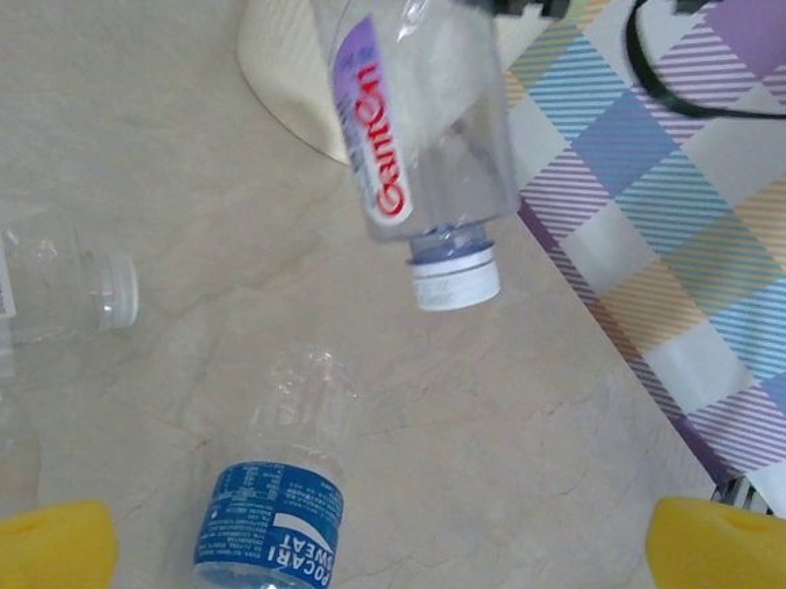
Prompt: Cutting the photo along a vertical line between the blue-labelled bottle at pixel column 278, row 496 and the white-labelled bottle at pixel column 10, row 278, which half, right or left, would the blue-labelled bottle at pixel column 278, row 496 end up in?
Response: Right

Prompt: Tap the blue-labelled bottle at pixel column 278, row 496 on its right side, camera view. Does the blue-labelled bottle at pixel column 278, row 496 end up farther or closer, relative to the white-labelled bottle at pixel column 10, row 278?
Response: Closer

